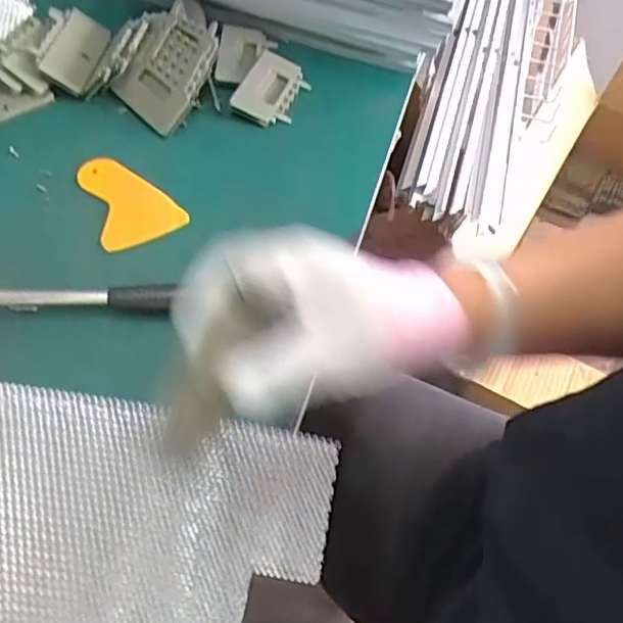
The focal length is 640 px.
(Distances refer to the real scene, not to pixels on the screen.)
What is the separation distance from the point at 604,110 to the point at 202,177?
85.7 centimetres

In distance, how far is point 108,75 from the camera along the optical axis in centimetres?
56.6

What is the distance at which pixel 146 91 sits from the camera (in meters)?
0.58

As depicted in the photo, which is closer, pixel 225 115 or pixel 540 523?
pixel 540 523

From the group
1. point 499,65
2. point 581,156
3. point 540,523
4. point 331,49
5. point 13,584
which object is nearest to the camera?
point 540,523

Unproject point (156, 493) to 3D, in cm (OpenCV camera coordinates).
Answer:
(-9.8, 11.6, 40.4)

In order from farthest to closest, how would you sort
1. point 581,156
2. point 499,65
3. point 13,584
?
point 581,156
point 499,65
point 13,584

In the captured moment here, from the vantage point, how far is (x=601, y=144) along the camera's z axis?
1181 millimetres

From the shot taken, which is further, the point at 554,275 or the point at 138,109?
the point at 554,275

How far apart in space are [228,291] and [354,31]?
41.7cm

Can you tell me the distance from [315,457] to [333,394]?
0.11 meters

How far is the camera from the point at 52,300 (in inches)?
18.17

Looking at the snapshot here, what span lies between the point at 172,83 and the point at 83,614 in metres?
0.44

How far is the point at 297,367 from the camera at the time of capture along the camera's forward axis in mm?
320

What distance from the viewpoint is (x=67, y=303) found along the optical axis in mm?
462

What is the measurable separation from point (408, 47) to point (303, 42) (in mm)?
108

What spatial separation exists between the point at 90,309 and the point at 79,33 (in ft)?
1.00

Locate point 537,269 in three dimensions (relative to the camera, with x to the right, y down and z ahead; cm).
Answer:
(47.4, -8.9, 133.1)

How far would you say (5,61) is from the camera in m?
0.56

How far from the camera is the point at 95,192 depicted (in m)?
0.54

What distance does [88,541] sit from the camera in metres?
0.39

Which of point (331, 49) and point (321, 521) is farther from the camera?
point (331, 49)

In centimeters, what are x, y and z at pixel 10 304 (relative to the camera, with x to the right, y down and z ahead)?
(-21.7, -0.5, 45.8)
